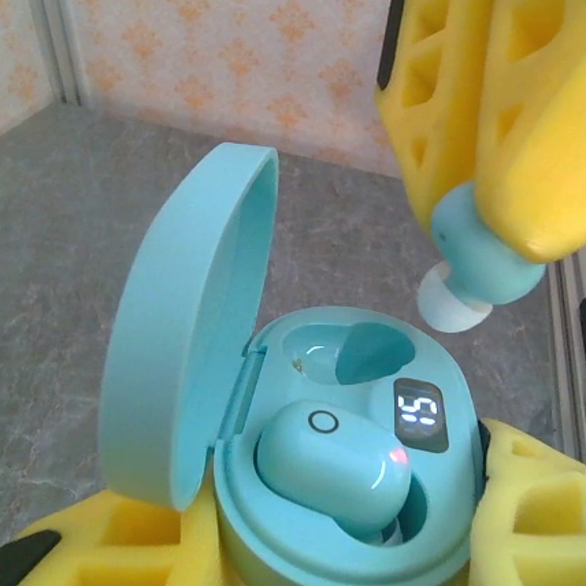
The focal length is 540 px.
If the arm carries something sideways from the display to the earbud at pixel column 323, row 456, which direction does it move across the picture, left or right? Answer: left
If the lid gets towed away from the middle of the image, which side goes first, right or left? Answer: left
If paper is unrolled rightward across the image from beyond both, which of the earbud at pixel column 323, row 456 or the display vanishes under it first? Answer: the earbud
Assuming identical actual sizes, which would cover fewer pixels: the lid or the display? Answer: the display
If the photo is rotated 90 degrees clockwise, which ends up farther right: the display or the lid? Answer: the lid
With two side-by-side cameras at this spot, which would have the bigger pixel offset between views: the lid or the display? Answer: the lid
